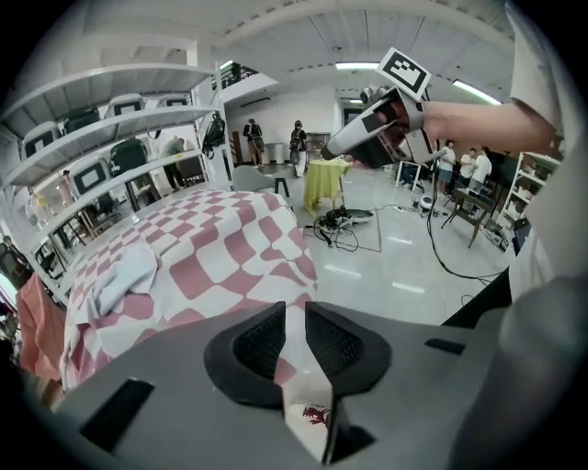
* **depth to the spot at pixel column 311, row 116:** 3566 millimetres
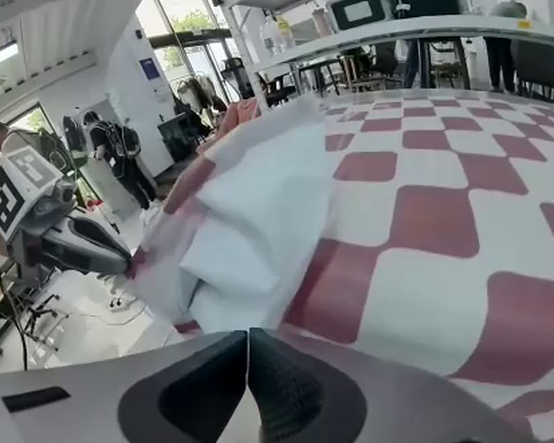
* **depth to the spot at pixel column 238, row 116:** 2011 millimetres
